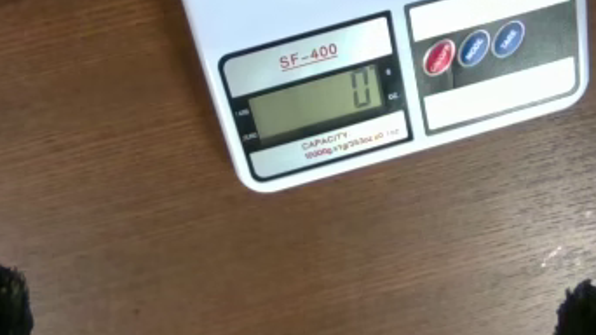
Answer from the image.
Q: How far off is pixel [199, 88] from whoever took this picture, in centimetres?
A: Around 23.6cm.
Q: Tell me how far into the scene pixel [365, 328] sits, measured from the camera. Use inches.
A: Around 11.1in.
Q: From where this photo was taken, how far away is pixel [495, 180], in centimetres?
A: Around 26.2cm.
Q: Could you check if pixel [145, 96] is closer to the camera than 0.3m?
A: Yes.
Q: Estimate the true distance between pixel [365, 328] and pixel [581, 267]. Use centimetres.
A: Around 11.1cm.
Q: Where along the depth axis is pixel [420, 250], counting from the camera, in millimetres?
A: Around 271mm.
